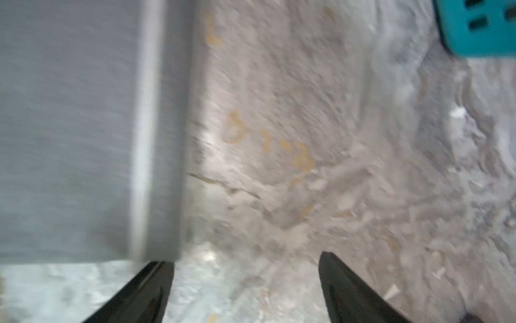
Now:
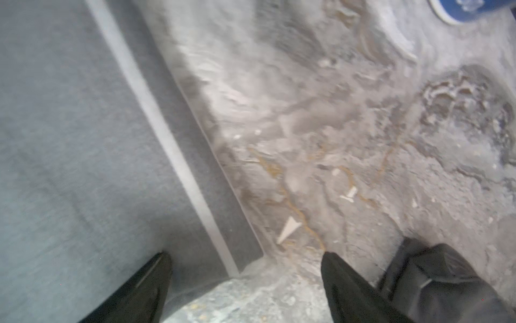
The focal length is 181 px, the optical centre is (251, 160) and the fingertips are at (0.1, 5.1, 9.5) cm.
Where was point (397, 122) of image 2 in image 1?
[488, 221]
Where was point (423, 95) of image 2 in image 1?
[511, 203]
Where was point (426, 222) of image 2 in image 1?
[485, 303]
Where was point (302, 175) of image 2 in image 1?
[412, 253]
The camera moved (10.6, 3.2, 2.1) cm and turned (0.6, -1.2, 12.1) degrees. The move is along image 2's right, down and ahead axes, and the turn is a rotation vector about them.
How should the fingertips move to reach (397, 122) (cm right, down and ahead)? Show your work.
Same point in image 1: (488, 221)
Lens distortion: small
Without the rotation = (488, 221) rotated by (-0.6, 1.2, -12.1) degrees = (507, 172)
Disparity in x = 507 - 397 = 110 px
Pixels from centre = 507 - 251 = 256 px
Depth = (focal length × move right - pixels from centre × move ahead) / disparity = (181 × 10.6 - 256 × 2.1) / 110 = (1918.6 - 537.6) / 110 = 1381 / 110 = 12.6 cm
Right of the camera ≈ 10.3 cm
Down from the camera ≈ -2.5 cm
From the fingertips = (right, down, depth) - fingertips = (10.3, -2.5, 12.6) - (0.1, 5.1, 9.5) = (10.2, -7.6, 3.1) cm
Between the fingers? no
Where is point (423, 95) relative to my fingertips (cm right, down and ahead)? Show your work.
Same point in image 1: (511, 203)
Lens distortion: small
Without the rotation = (511, 203) rotated by (-0.6, 1.2, -12.1) degrees = (527, 149)
Disparity in x = 527 - 423 = 104 px
Pixels from centre = 527 - 251 = 276 px
Depth = (focal length × move right - pixels from centre × move ahead) / disparity = (181 × 10.6 - 276 × 2.1) / 104 = (1918.6 - 579.6) / 104 = 1339 / 104 = 12.9 cm
Right of the camera ≈ 12.3 cm
Down from the camera ≈ -4.3 cm
From the fingertips = (right, down, depth) - fingertips = (12.3, -4.3, 12.9) - (0.1, 5.1, 9.5) = (12.2, -9.4, 3.4) cm
Between the fingers? no
